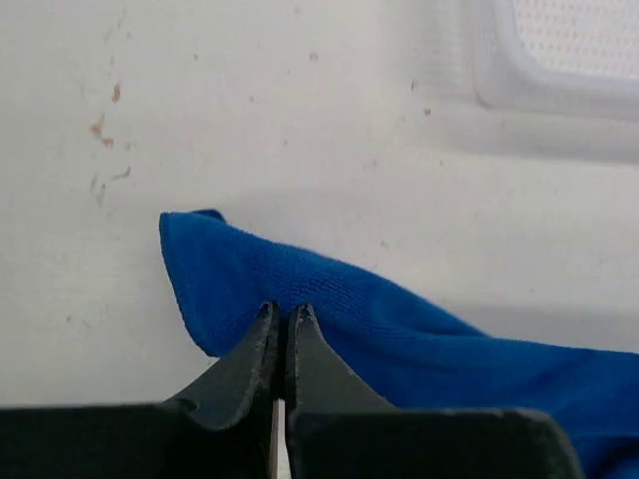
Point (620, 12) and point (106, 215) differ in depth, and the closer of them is point (106, 215).
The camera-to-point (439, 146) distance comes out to 39 cm.
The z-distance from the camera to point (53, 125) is 34 cm.
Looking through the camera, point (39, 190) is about 33 cm away.
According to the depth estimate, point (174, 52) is 36 cm from the camera.
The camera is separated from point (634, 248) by 40 cm.
